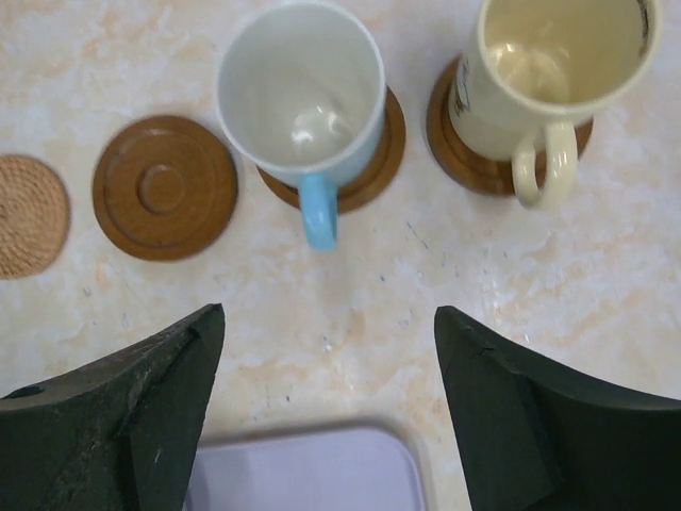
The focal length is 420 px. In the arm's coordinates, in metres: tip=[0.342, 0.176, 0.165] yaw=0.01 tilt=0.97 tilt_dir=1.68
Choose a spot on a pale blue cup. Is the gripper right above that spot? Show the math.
Pale blue cup: pixel (301, 87)
Where the gripper would land: (359, 307)
Error right in the picture ≈ -0.034 m
Error up in the picture ≈ 0.137 m
Picture right, in the arm's axes = (cos(yaw), sin(yaw)) = (cos(0.01), sin(0.01)) = (1.000, 0.010)
Picture up, in the arm's axes = (-sin(yaw), cos(yaw)) = (-0.010, 1.000)
Move = error right × picture right + error up × picture up = -0.034 × (1.000, 0.010) + 0.137 × (-0.010, 1.000) = (-0.035, 0.137) m
Target = tip + move = (0.342, 0.176) + (-0.035, 0.137) = (0.307, 0.313) m
Length of the move = √((-0.035)² + 0.137²) = 0.141 m
Lined up (within 0.02 m)? 0.141 ≥ 0.02, so no
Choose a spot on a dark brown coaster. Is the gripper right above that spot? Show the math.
Dark brown coaster: pixel (164, 185)
Where the gripper would land: (359, 307)
Error right in the picture ≈ -0.144 m
Error up in the picture ≈ 0.087 m
Picture right, in the arm's axes = (cos(yaw), sin(yaw)) = (cos(0.01), sin(0.01)) = (1.000, 0.010)
Picture up, in the arm's axes = (-sin(yaw), cos(yaw)) = (-0.010, 1.000)
Move = error right × picture right + error up × picture up = -0.144 × (1.000, 0.010) + 0.087 × (-0.010, 1.000) = (-0.145, 0.086) m
Target = tip + move = (0.342, 0.176) + (-0.145, 0.086) = (0.197, 0.262) m
Length of the move = √((-0.145)² + 0.086²) = 0.169 m
Lined up (within 0.02 m)? 0.169 ≥ 0.02, so no
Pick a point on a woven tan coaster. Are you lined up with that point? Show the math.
Woven tan coaster: pixel (34, 199)
Where the gripper would land: (359, 307)
Error right in the picture ≈ -0.250 m
Error up in the picture ≈ 0.080 m
Picture right, in the arm's axes = (cos(yaw), sin(yaw)) = (cos(0.01), sin(0.01)) = (1.000, 0.010)
Picture up, in the arm's axes = (-sin(yaw), cos(yaw)) = (-0.010, 1.000)
Move = error right × picture right + error up × picture up = -0.250 × (1.000, 0.010) + 0.080 × (-0.010, 1.000) = (-0.251, 0.077) m
Target = tip + move = (0.342, 0.176) + (-0.251, 0.077) = (0.091, 0.253) m
Length of the move = √((-0.251)² + 0.077²) = 0.263 m
Lined up (within 0.02 m)? 0.263 ≥ 0.02, so no
